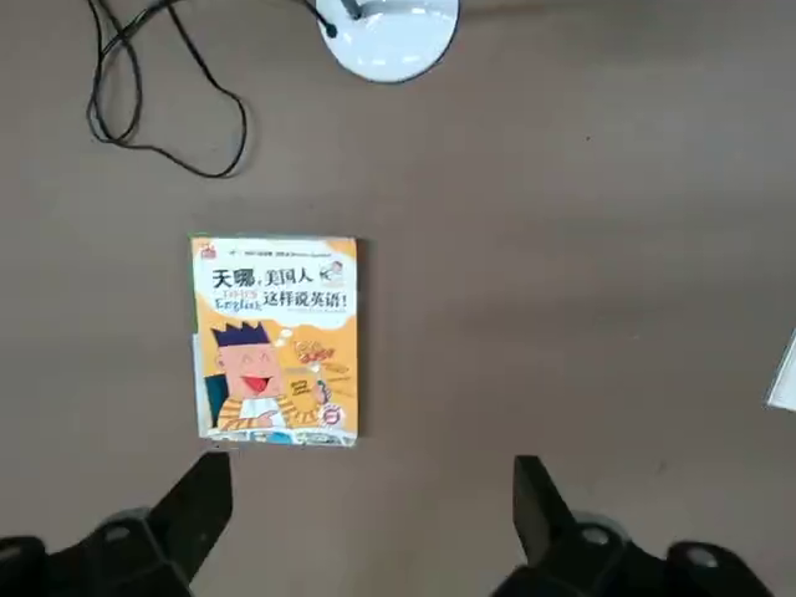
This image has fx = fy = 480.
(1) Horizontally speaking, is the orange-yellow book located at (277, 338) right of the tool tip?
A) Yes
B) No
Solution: B) No
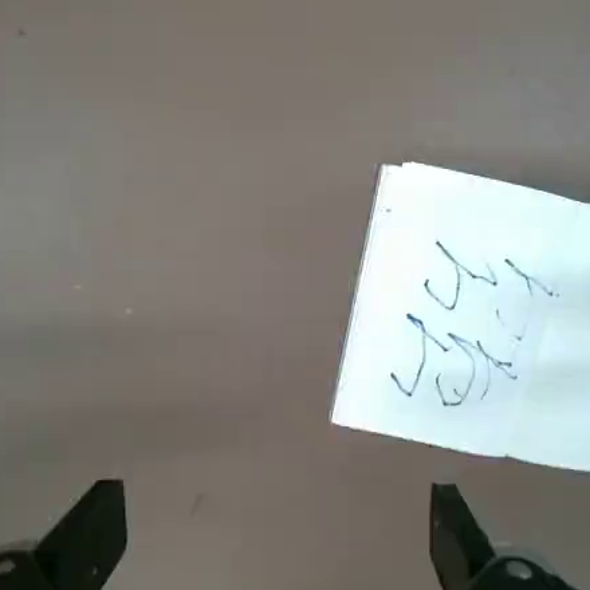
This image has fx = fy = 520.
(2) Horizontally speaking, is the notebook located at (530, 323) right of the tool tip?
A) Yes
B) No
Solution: A) Yes
